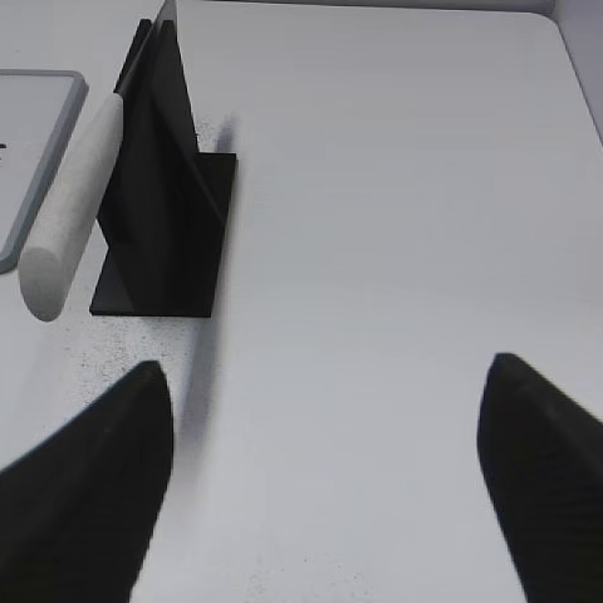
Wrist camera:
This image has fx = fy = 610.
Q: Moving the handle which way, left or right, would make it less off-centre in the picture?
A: right
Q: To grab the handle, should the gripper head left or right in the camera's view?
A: left
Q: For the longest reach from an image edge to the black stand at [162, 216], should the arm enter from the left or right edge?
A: right
